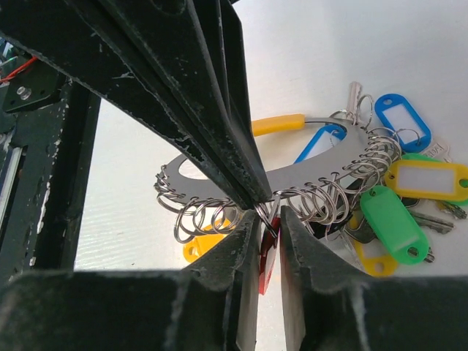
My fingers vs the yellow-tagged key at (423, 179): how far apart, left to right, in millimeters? right 88
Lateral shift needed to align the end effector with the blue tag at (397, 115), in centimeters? right 8.5
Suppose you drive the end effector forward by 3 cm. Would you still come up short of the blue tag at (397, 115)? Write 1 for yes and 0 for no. 1
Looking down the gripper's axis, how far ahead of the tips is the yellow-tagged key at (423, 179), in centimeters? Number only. 3.1
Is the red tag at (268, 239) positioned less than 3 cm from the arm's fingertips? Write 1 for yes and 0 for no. 1
